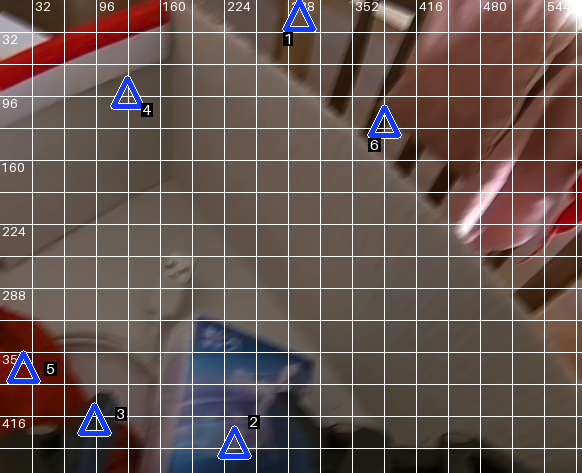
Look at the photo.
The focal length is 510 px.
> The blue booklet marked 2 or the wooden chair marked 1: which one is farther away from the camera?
the wooden chair
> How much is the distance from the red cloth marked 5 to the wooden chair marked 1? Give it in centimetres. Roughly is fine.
49 centimeters
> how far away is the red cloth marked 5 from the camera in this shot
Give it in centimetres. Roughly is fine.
15 centimeters
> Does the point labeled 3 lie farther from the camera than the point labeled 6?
no
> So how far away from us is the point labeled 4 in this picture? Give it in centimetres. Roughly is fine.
20 centimeters
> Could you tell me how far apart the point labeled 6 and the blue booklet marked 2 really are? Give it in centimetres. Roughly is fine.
50 centimeters
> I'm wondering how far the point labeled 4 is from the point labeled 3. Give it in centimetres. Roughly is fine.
14 centimeters
